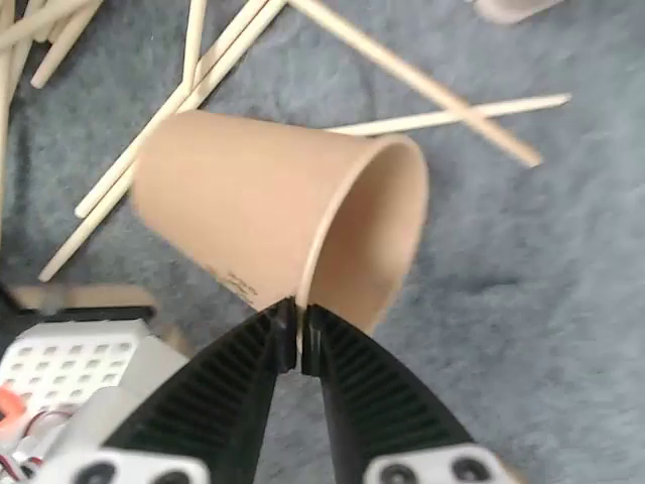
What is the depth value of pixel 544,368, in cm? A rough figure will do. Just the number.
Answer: 28
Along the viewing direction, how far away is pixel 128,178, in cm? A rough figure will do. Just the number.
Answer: 21
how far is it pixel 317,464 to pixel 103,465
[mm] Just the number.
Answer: 226
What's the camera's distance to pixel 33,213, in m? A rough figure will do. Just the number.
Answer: 0.21
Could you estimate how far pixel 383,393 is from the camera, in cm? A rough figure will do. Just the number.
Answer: 9
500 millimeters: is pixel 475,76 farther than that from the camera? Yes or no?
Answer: no
